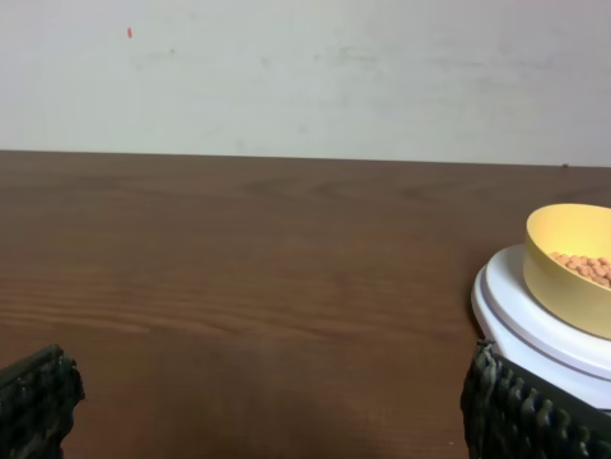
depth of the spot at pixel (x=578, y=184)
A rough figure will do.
23 in
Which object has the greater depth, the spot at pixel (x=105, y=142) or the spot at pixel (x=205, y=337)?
the spot at pixel (x=105, y=142)
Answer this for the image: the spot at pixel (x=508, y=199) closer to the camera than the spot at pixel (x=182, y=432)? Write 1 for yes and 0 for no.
0
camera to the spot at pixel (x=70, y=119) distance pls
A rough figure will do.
22 in
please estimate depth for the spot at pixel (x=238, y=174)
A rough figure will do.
22 in
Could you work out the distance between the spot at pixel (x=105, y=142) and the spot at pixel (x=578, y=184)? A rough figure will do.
26 in
